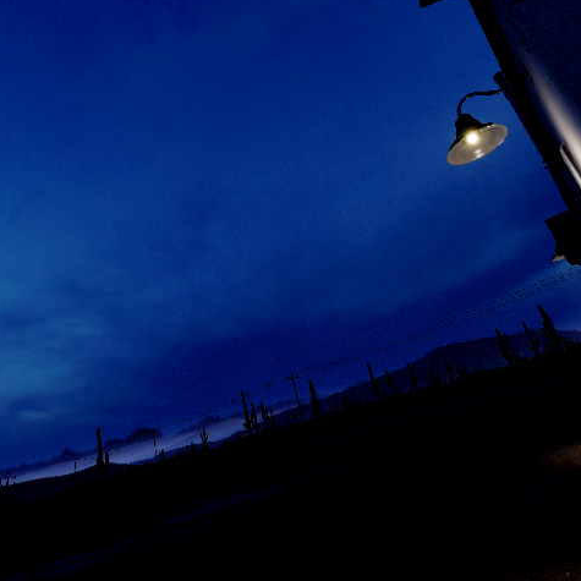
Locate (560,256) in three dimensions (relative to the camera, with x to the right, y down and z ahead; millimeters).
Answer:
(5312, -708, 8063)

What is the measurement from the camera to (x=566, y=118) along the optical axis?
7.64 ft

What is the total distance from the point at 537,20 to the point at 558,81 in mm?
300

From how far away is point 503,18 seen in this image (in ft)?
8.43

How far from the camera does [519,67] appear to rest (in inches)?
130

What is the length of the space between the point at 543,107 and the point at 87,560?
14955 millimetres

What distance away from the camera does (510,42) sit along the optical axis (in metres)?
2.88

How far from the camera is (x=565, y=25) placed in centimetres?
181

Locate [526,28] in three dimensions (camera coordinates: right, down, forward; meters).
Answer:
(1.16, -1.30, 1.96)

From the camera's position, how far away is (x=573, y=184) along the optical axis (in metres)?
4.72

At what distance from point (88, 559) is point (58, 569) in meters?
0.88

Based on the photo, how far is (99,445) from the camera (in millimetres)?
52183

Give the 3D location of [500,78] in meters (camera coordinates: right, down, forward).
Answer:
(2.48, -2.54, 4.74)

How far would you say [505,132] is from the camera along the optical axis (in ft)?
10.2

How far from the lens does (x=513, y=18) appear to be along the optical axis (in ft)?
7.19
